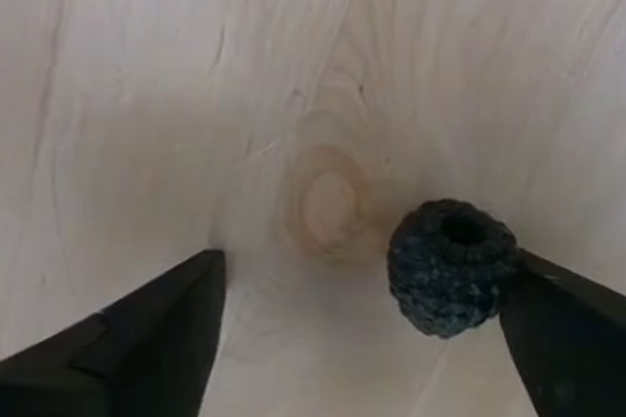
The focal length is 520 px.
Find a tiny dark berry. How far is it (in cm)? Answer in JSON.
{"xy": [455, 267], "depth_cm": 9.0}
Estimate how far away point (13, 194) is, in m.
0.100
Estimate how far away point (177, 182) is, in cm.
10.1
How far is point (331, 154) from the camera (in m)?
0.100
